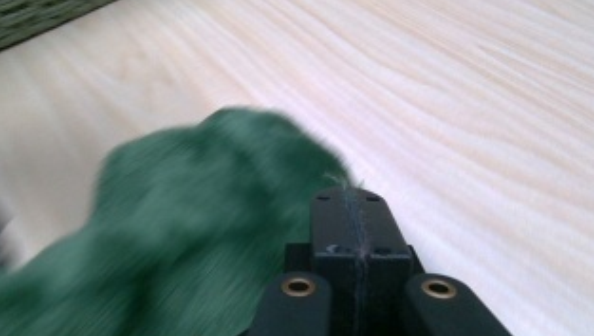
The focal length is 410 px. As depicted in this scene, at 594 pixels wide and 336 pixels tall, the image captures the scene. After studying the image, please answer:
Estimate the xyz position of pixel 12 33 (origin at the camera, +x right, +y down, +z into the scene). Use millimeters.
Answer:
(-206, -97, 304)

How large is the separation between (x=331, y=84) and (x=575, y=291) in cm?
16.7

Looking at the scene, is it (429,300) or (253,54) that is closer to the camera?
(429,300)

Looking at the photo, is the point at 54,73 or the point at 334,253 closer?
the point at 334,253

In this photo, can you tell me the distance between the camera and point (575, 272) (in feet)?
0.571

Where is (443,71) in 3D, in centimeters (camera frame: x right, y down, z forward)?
(9.0, -5.9, 25.6)

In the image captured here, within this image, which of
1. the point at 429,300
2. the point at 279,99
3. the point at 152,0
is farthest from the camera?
the point at 152,0

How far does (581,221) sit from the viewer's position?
0.188 m

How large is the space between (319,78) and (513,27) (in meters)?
0.135

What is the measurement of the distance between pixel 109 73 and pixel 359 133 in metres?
0.178

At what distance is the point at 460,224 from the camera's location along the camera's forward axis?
193mm

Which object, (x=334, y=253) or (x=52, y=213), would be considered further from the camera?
(x=52, y=213)

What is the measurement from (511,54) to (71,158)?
0.275 metres

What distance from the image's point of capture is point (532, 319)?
164mm

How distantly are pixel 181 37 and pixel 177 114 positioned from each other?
0.254ft

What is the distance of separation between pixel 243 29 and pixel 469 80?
157 millimetres

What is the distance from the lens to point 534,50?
26.0 cm

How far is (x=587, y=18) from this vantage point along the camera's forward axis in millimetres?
274

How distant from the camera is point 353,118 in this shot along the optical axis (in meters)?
0.239

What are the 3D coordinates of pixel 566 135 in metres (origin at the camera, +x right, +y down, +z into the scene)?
(0.144, -0.017, 0.218)

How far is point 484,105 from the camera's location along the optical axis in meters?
0.236

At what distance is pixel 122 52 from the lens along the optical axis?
0.298m

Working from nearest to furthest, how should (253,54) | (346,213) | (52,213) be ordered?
(346,213) → (52,213) → (253,54)
